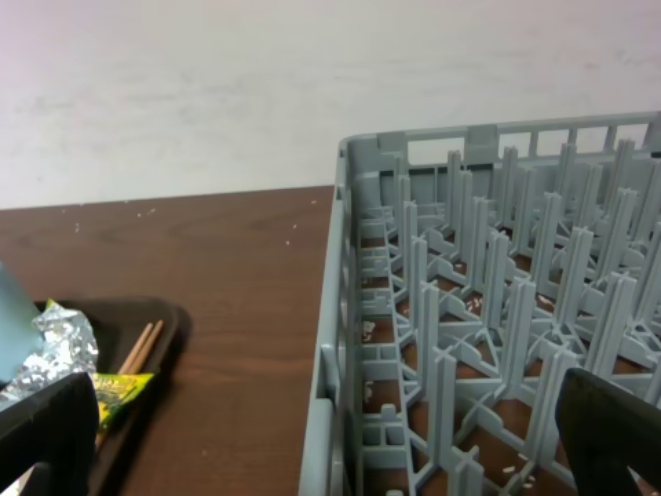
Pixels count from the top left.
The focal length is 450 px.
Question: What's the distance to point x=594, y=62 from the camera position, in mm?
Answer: 518 millimeters.

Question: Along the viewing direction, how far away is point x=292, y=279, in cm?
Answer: 42.7 centimeters.

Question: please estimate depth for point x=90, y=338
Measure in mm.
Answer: 341 millimeters.

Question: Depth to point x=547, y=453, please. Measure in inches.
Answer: 9.1 inches.

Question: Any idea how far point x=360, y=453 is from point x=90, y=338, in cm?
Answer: 22.9 centimeters.

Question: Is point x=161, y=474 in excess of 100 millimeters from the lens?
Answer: Yes.

